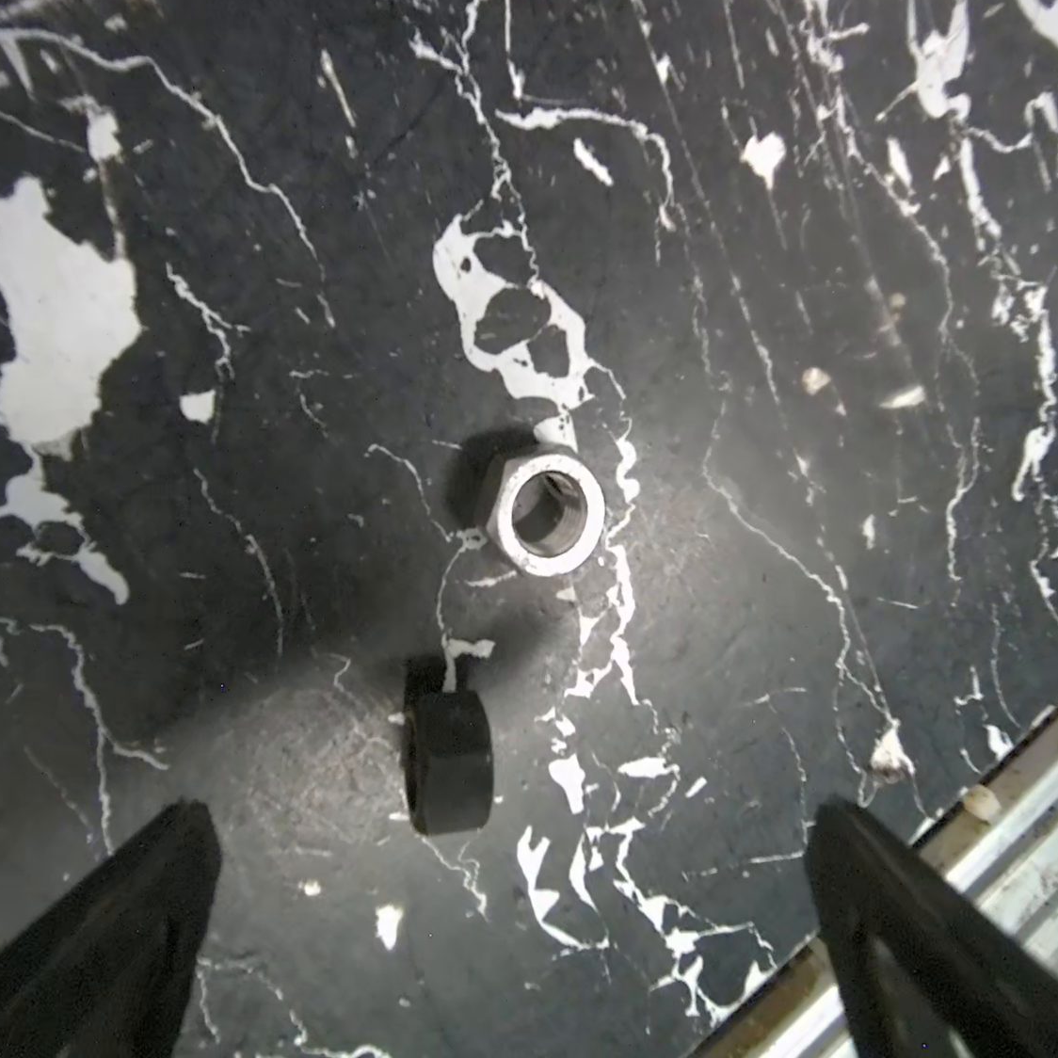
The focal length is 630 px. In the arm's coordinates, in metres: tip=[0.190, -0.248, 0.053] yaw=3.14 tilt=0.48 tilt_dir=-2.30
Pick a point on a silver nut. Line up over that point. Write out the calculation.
Silver nut: at (547, 517)
Going straight down, the gripper lands at: (479, 760)
Offset right in the picture ≈ 0.021 m
Offset up in the picture ≈ 0.038 m
Picture right, in the arm's axes = (cos(yaw), sin(yaw)) = (cos(3.14), sin(3.14)) = (-1.000, 0.002)
Picture up, in the arm's axes = (-sin(yaw), cos(yaw)) = (-0.002, -1.000)
Move = offset right × picture right + offset up × picture up = 0.021 × (-1.000, 0.002) + 0.038 × (-0.002, -1.000) = (-0.021, -0.038) m
Goal = tip + move = (0.190, -0.248) + (-0.021, -0.038) = (0.169, -0.286) m
Distance to move = √((-0.021)² + (-0.038)²) = 0.043 m
Lined up before the move (within 0.02 m)? 0.043 ≥ 0.02, so no
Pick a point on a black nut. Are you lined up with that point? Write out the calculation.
Black nut: at (444, 769)
Going straight down, the gripper lands at: (479, 760)
Offset right in the picture ≈ -0.006 m
Offset up in the picture ≈ -0.001 m
Picture right, in the arm's axes = (cos(yaw), sin(yaw)) = (cos(3.14), sin(3.14)) = (-1.000, 0.002)
Picture up, in the arm's axes = (-sin(yaw), cos(yaw)) = (-0.002, -1.000)
Move = offset right × picture right + offset up × picture up = -0.006 × (-1.000, 0.002) + (-0.001) × (-0.002, -1.000) = (0.006, 0.001) m
Goal = tip + move = (0.190, -0.248) + (0.006, 0.001) = (0.196, -0.247) m
Distance to move = √(0.006² + 0.001²) = 0.006 m
Lined up (within 0.02 m)? 0.006 < 0.02, so yes
